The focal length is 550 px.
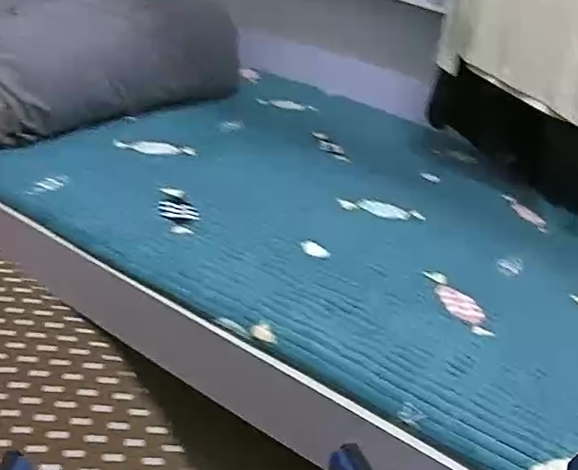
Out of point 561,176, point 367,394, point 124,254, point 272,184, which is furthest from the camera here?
point 561,176

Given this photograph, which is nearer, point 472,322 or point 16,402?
point 16,402

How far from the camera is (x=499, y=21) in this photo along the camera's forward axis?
3.567 ft

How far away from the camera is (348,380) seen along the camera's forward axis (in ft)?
2.25

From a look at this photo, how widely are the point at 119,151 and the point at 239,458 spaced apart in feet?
2.29

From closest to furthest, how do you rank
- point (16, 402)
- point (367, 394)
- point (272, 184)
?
point (16, 402)
point (367, 394)
point (272, 184)

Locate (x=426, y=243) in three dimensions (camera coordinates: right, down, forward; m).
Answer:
(0.263, 0.010, 1.034)

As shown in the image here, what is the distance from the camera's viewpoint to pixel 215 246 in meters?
0.88

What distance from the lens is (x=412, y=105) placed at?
173.4cm

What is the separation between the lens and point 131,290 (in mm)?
813

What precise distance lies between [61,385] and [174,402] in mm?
947

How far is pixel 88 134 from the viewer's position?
1.22 meters

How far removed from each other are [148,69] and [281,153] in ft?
1.32

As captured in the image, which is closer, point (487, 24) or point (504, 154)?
point (487, 24)

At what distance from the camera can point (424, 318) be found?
818mm

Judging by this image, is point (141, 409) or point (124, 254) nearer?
point (141, 409)

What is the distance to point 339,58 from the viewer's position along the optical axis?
1.80 meters

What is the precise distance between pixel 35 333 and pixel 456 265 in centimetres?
85.4

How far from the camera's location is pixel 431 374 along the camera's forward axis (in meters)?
0.70

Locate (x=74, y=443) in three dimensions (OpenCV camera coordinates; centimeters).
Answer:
(-8.8, 8.6, 20.4)

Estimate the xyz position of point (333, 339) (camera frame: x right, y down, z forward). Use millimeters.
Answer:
(61, 138, 731)

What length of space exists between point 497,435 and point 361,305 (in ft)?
0.93

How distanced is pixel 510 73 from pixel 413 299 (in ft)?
2.02
